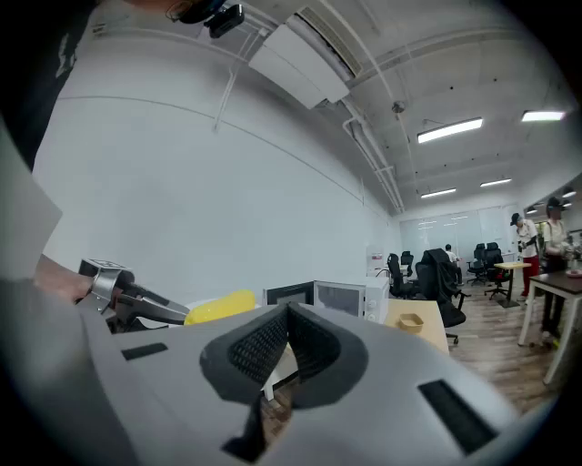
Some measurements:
Prompt: Depth to pixel <188, 124>, please. Measure in feet. Answer in JSON.
Response: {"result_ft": 1.9}

Prompt: In this picture, how far from the camera is pixel <370, 182>? Measure in feet. Answer in JSON.
Response: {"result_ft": 9.4}

Prompt: Depth order question: does pixel <232, 117> come after pixel <355, 187> going away from the camera? Answer in JSON.
Response: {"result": false}

Prompt: What's the depth to pixel <375, 216>? Measure in feet. Answer in JSON.
Response: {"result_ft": 9.0}

Prompt: Guess how far pixel <408, 254> is from the lens. Measure in feet. Answer in JSON.
Response: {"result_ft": 11.0}

Prompt: the depth at pixel <276, 295>? Measure in feet. Answer in JSON.
Response: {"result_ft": 2.1}

